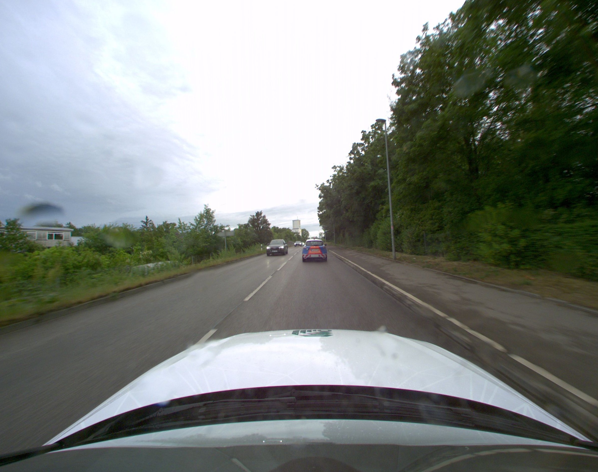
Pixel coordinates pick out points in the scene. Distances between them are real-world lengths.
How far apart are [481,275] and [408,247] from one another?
28.0 feet

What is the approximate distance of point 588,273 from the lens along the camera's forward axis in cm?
536

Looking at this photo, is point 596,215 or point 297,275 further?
point 297,275

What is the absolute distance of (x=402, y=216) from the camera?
1689 centimetres

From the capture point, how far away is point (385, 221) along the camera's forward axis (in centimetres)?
1873

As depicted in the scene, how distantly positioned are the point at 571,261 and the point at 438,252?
22.1 feet

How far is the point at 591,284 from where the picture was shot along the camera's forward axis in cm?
495

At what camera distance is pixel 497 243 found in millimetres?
7618

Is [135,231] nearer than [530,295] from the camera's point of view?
No

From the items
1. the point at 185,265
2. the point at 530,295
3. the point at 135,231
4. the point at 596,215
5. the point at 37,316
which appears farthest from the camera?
the point at 135,231

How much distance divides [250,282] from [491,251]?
8105mm

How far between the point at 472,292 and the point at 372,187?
18.9 meters

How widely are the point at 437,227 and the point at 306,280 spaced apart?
8.60 metres

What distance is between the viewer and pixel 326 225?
57921 mm

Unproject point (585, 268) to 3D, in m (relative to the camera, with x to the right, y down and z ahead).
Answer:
(6.64, 0.73, 5.35)

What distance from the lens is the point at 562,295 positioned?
4.48 meters

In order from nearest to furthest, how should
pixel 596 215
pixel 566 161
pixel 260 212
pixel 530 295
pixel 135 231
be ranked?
pixel 530 295 → pixel 596 215 → pixel 566 161 → pixel 260 212 → pixel 135 231

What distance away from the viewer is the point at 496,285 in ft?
19.0

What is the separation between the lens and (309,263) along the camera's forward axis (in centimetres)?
1557

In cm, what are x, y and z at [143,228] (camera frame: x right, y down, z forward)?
(-4228, -204, 6806)

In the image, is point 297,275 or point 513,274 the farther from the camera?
point 297,275

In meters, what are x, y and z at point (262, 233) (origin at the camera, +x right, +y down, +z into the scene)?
(-5.86, -0.41, 39.51)

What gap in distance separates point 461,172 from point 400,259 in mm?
5411
